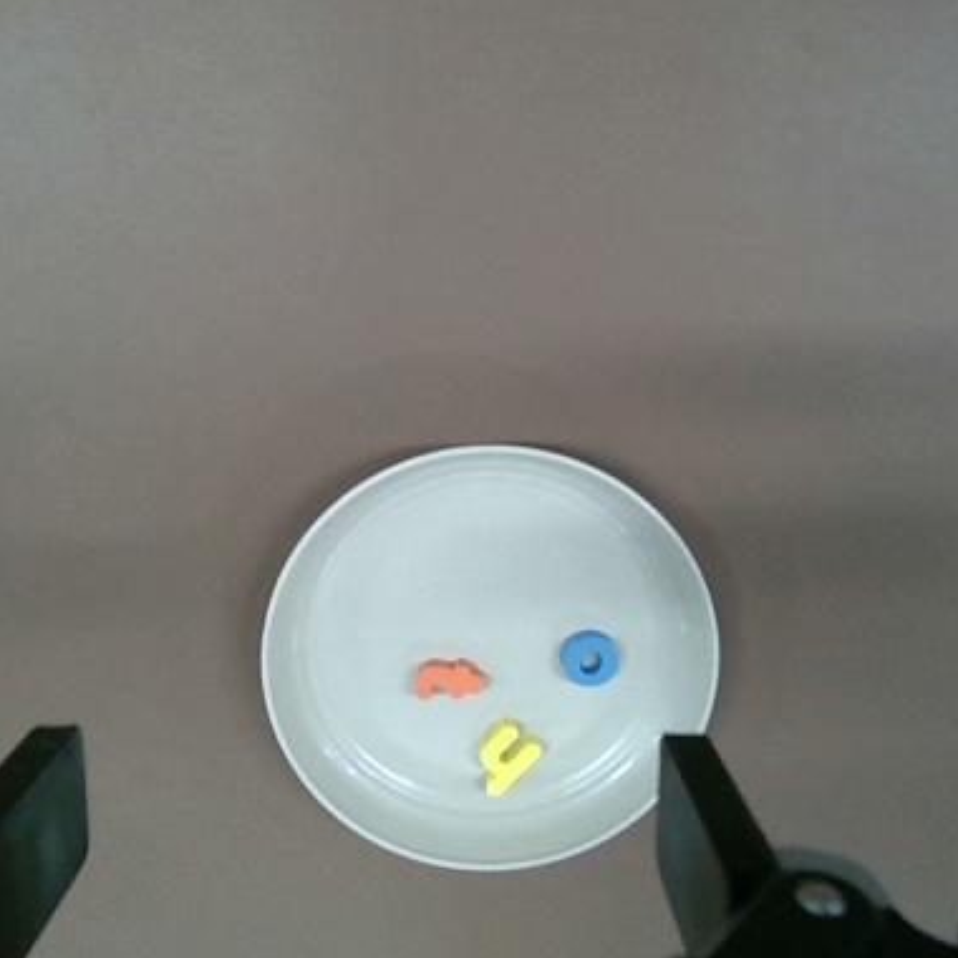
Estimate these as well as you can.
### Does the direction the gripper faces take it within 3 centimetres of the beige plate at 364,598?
no

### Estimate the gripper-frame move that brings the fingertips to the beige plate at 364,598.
2.3 centimetres to the left / 6.0 centimetres down / 26.7 centimetres forward

